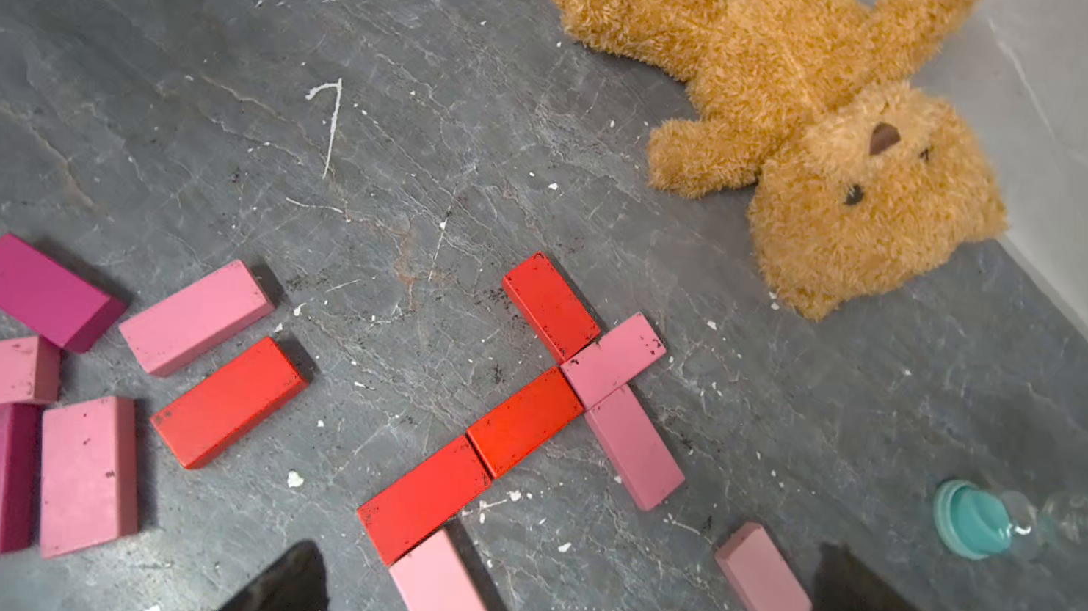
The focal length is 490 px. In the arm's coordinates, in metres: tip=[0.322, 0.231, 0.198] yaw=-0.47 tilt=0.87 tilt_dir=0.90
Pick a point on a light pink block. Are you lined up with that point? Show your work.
Light pink block: at (434, 583)
Where the gripper would land if lowered straight down: (496, 521)
Error right in the image ≈ -0.028 m
Error up in the image ≈ -0.026 m
Image right, in the arm's axes = (cos(yaw), sin(yaw)) = (cos(-0.47), sin(-0.47)) = (0.892, -0.453)
Image up, in the arm's axes = (-sin(yaw), cos(yaw)) = (0.453, 0.892)
Move = error right × image right + error up × image up = -0.028 × (0.892, -0.453) + (-0.026) × (0.453, 0.892) = (-0.037, -0.011) m
New position = tip + move = (0.322, 0.231) + (-0.037, -0.011) = (0.285, 0.220) m
Distance to move = √((-0.037)² + (-0.011)²) = 0.039 m
Lined up (within 0.02 m)? 0.039 ≥ 0.02, so no
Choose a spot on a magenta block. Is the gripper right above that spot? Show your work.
Magenta block: at (67, 311)
Where the gripper would land if lowered straight down: (496, 521)
Error right in the image ≈ -0.214 m
Error up in the image ≈ 0.086 m
Image right, in the arm's axes = (cos(yaw), sin(yaw)) = (cos(-0.47), sin(-0.47)) = (0.892, -0.453)
Image up, in the arm's axes = (-sin(yaw), cos(yaw)) = (0.453, 0.892)
Move = error right × image right + error up × image up = -0.214 × (0.892, -0.453) + 0.086 × (0.453, 0.892) = (-0.152, 0.174) m
New position = tip + move = (0.322, 0.231) + (-0.152, 0.174) = (0.170, 0.405) m
Distance to move = √((-0.152)² + 0.174²) = 0.231 m
Lined up (within 0.02 m)? 0.231 ≥ 0.02, so no
